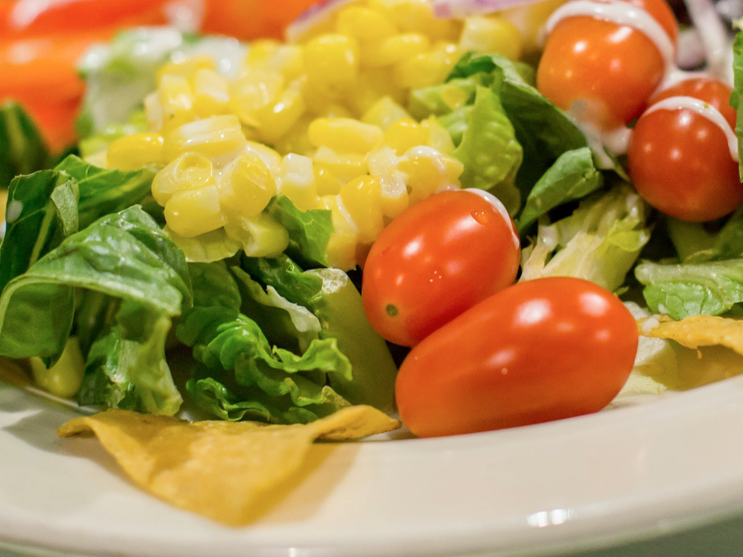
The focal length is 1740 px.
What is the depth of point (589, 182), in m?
0.272
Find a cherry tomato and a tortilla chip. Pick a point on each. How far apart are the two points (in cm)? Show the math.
Cherry tomato: pixel (518, 359), depth ~ 23.4 cm
Tortilla chip: pixel (218, 457), depth ~ 22.5 cm
Offset in the image plane ~ 4.1 cm
Depth offset = 23.4 - 22.5 = 0.9 cm
Total distance = sqrt(offset in the image plane**2 + depth offset**2) = sqrt(4.1**2 + 0.9**2) = 4.2 cm
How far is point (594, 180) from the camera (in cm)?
27.3
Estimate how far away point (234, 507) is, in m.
0.215
